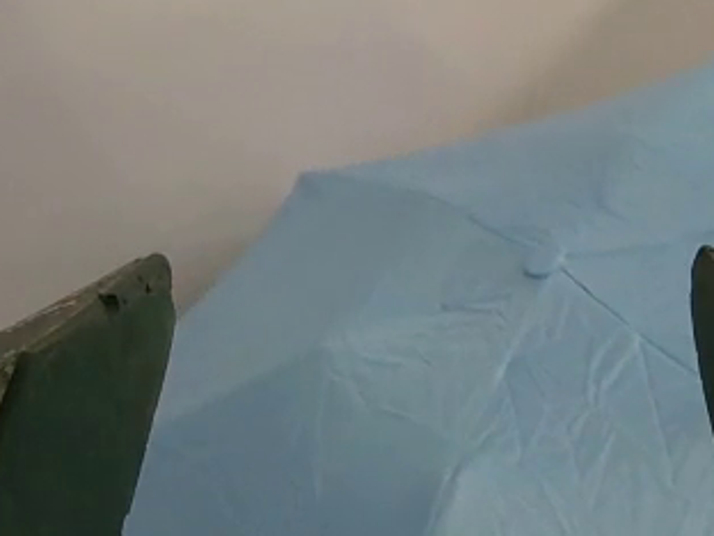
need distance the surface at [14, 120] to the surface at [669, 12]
68 cm.
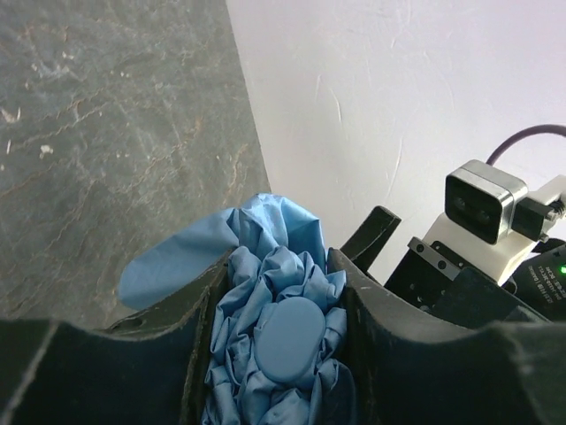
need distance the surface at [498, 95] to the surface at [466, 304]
59 cm.
